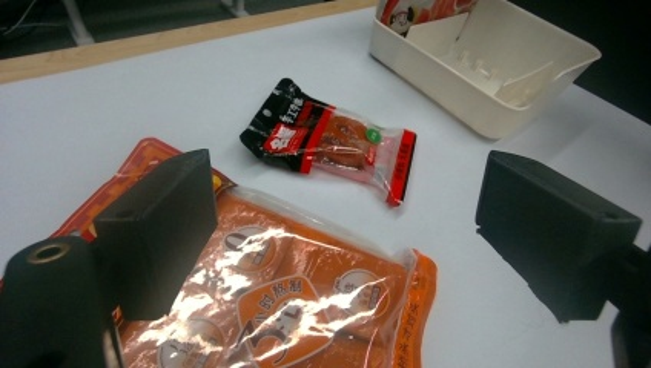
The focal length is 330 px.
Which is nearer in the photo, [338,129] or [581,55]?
[338,129]

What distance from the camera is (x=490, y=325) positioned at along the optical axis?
0.782 feet

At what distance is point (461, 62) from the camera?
1.585ft

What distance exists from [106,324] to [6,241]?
0.243 meters

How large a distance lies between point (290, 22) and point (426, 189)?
0.337 meters

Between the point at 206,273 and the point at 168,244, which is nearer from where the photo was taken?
the point at 168,244

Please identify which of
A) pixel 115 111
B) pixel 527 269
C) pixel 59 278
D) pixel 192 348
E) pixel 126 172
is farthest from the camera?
pixel 115 111

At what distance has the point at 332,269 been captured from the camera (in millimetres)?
226

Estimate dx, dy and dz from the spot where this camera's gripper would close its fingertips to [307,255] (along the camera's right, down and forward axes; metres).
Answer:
(-0.017, 0.054, 0.123)

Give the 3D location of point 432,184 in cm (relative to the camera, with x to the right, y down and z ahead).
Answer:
(10.2, 0.0, 31.9)

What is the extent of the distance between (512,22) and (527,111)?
155 mm

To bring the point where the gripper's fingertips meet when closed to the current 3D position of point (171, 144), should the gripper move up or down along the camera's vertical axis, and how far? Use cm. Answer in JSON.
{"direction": "up", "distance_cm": 3.1}

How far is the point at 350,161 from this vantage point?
0.974ft

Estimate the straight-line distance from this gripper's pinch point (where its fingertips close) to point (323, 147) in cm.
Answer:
19.0

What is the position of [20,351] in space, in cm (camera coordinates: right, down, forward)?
(-4.1, 2.2, 4.4)

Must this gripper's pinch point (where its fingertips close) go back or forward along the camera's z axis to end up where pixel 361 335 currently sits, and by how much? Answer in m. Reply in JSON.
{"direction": "forward", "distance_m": 0.092}

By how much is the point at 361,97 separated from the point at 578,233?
343 millimetres

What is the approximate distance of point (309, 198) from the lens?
284 mm

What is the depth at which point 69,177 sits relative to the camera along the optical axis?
256 mm

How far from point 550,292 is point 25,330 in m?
0.099

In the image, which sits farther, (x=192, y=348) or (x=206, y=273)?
(x=206, y=273)

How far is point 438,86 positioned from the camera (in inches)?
15.25

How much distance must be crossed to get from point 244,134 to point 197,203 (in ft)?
0.694

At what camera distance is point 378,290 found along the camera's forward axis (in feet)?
0.719

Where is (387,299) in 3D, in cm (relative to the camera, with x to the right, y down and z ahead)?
(4.1, 7.6, 21.8)

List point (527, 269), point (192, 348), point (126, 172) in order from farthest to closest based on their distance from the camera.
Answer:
1. point (126, 172)
2. point (192, 348)
3. point (527, 269)

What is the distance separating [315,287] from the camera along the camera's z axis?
21.4 cm
